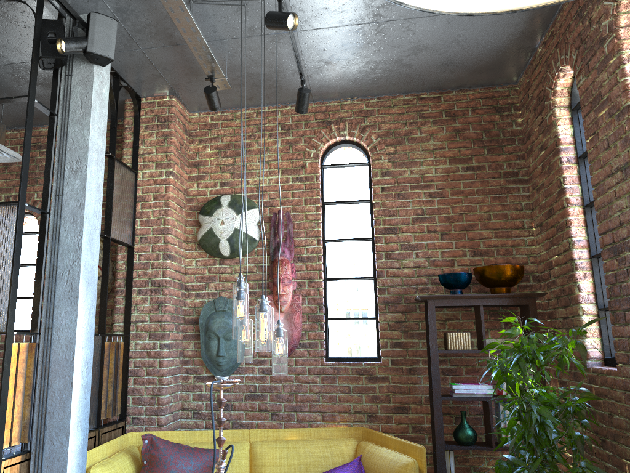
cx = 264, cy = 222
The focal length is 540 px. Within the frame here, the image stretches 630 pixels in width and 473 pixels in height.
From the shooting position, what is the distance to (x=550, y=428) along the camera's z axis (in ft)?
8.28

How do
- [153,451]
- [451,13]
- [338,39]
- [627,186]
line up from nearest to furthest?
[451,13] → [627,186] → [153,451] → [338,39]

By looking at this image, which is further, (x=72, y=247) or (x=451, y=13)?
(x=72, y=247)

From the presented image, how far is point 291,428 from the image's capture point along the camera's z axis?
401 cm

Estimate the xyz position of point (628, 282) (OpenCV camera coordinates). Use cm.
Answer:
(173, 29, 256)

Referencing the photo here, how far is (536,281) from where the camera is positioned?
3.90 metres

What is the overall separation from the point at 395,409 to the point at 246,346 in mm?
1699

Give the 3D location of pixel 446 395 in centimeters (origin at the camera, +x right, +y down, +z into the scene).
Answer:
(126, 118, 373)

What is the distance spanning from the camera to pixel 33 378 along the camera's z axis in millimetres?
2849

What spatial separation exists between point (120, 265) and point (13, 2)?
1923 millimetres

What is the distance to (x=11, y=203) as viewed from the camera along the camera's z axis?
2.82 metres

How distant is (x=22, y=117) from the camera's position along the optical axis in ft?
15.7

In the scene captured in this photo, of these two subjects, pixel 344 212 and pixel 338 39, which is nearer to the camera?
pixel 338 39

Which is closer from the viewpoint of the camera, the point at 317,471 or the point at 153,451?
the point at 153,451

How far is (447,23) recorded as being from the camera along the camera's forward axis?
342 centimetres

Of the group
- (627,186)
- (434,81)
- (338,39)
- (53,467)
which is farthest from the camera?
(434,81)

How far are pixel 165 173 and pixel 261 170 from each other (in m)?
0.79

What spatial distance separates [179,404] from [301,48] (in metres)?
2.77

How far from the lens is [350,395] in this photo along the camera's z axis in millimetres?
3980

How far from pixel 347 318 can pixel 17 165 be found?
325 centimetres

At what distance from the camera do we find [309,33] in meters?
3.52

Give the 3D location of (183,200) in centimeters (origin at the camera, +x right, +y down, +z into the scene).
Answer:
(-66, -18, 447)

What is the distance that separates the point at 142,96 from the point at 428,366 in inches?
119
